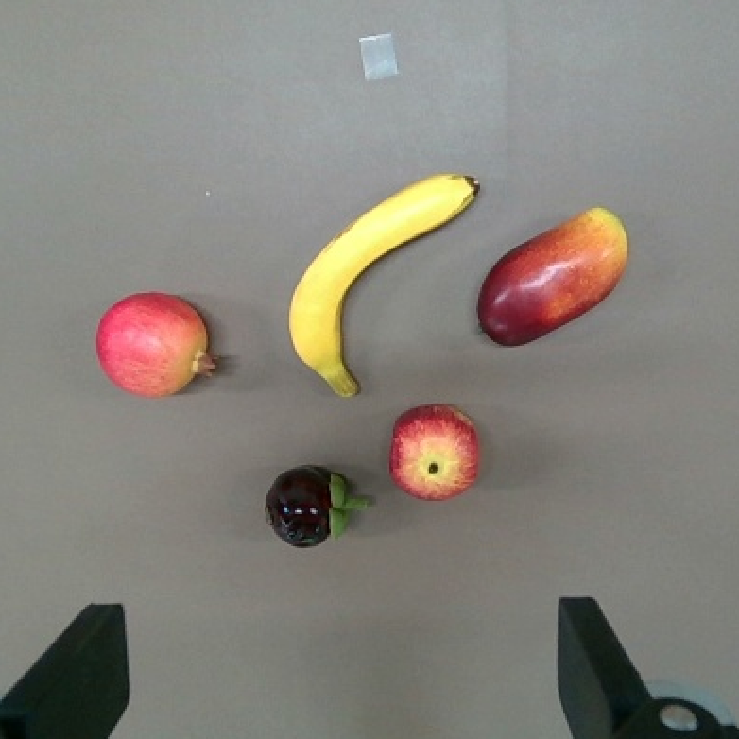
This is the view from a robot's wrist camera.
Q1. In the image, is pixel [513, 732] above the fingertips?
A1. no

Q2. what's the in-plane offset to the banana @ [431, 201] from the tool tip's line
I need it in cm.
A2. 3.7 cm right; 13.0 cm up

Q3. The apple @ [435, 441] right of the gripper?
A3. yes

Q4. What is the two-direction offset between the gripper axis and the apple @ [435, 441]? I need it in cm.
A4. 4.0 cm right; 4.2 cm down

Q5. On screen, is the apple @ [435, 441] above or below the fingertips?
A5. above

